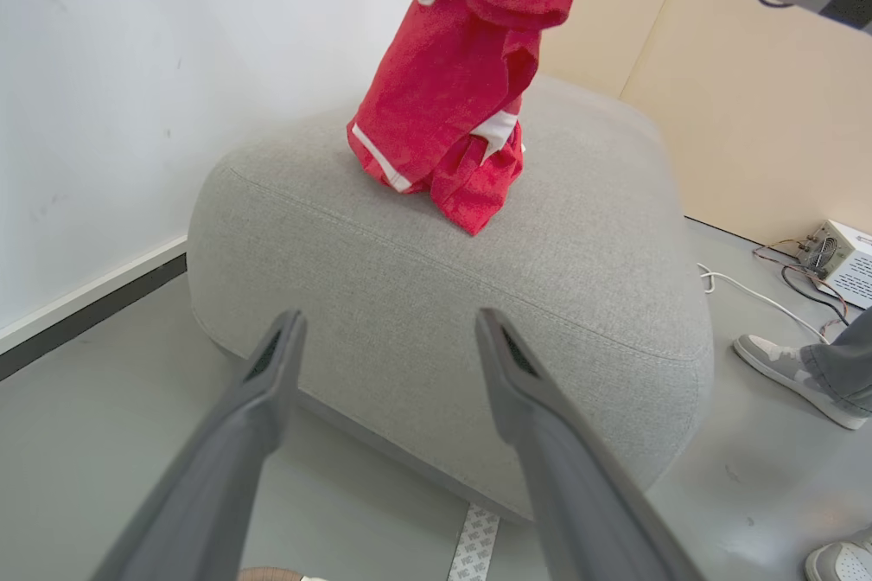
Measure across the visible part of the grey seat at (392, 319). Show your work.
Real size ≈ 52.8 cm
Endpoints: (219, 346), (696, 272)
Size in the image = √((696 - 219)² + (346 - 272)²) = 483 px
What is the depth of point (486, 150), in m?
0.38
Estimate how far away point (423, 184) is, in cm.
38.8
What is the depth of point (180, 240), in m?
0.72
